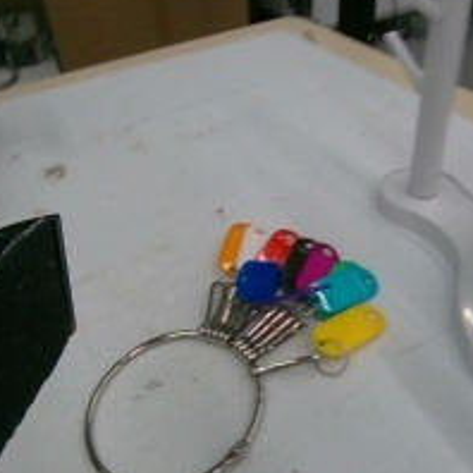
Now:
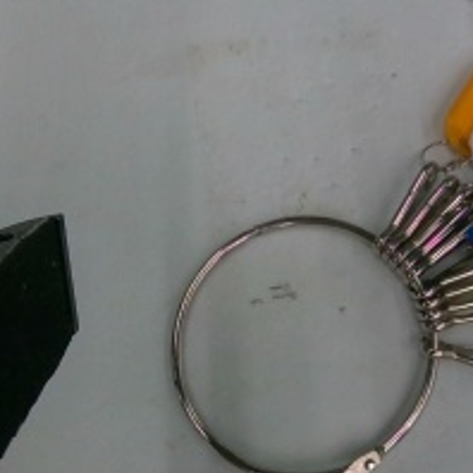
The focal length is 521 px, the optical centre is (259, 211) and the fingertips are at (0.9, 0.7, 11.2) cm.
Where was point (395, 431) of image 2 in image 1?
[252, 428]
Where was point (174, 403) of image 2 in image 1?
out of view
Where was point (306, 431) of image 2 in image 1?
[194, 455]
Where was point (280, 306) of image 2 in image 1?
[155, 393]
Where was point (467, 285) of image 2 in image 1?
[261, 329]
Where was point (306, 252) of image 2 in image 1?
[162, 358]
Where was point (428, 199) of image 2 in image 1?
[225, 300]
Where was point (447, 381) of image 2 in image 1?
[274, 388]
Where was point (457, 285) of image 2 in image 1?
[256, 332]
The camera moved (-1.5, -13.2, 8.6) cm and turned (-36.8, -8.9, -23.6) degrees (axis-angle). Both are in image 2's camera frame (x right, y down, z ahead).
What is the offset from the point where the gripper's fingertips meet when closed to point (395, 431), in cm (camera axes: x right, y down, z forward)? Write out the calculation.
Same point in image 1: (252, 428)
Lens distortion: small
With the camera's turn undone = (252, 428) rotated by (36.8, 8.9, 23.6) degrees = (318, 85)
Parallax in y = 85 - 431 = -346 px
Pixels from centre = 85 - 211 = -126 px
Depth = (focal length · move down - pixels from centre · move ahead) / parallax = (521 · (-13.2) - (-126) · 8.6) / (-346) = (-6877.2 - (-1083.6)) / (-346) = -5793.6 / (-346) = 16.7 cm
Right of the camera = (x - centre x) · depth / focal length = (395 - 259) · 16.7 / 521 = 4.4 cm
Down from the camera = (y - centre y) · depth / focal length = (431 - 211) · 16.7 / 521 = 7.1 cm
From the fingertips = (right, down, depth) - fingertips = (4.4, 7.1, 16.7) - (0.9, 0.7, 11.2) = (3.5, 6.4, 5.5) cm
Between the fingers? no
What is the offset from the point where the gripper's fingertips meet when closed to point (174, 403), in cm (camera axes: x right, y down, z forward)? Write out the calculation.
Same point in image 1: out of view, so can't triangulate
Depth by eye ≈ 16.8 cm
Right of the camera = (x - centre x) · depth / focal length = (174 - 259) · 16.8 / 521 = -2.7 cm
Down from the camera = (y - centre y) · depth / focal length = (403 - 211) · 16.8 / 521 = 6.2 cm
From the fingertips = (right, down, depth) - fingertips = (-2.7, 6.2, 16.8) - (0.9, 0.7, 11.2) = (-3.6, 5.5, 5.6) cm
Between the fingers? no
